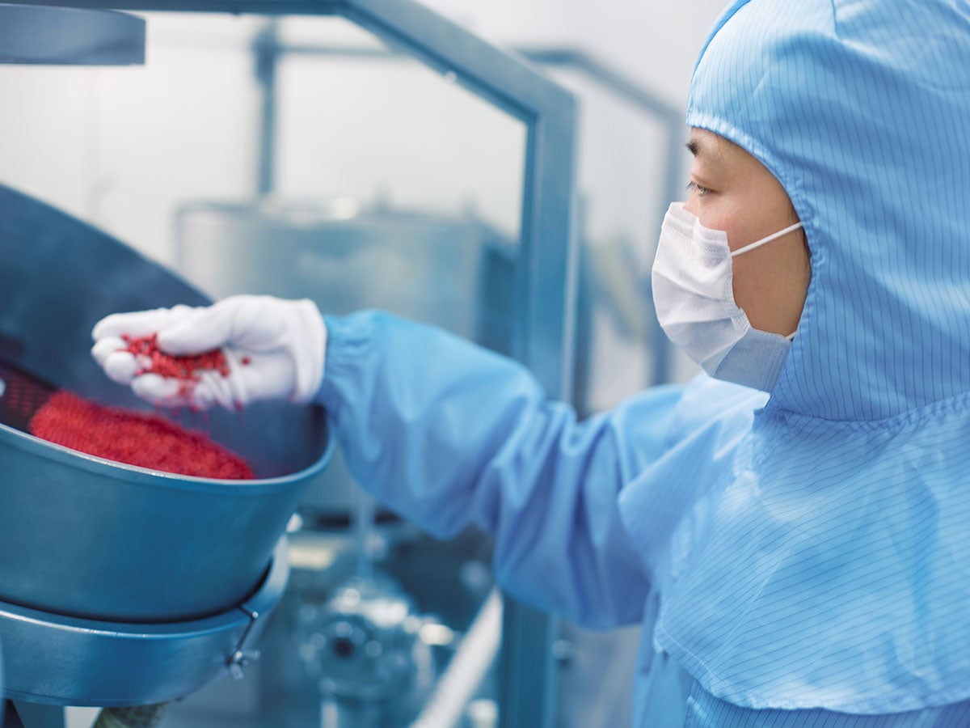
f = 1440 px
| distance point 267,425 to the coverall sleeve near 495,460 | 208 millimetres |
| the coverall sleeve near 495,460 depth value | 1228 millimetres |
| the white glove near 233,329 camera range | 1152 millimetres |
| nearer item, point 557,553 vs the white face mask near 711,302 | the white face mask near 711,302 |
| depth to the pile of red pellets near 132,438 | 1099 millimetres |
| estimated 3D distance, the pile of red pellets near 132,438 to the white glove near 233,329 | 120 millimetres |
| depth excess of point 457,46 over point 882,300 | 276 millimetres |
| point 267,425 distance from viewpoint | 1270 millimetres |
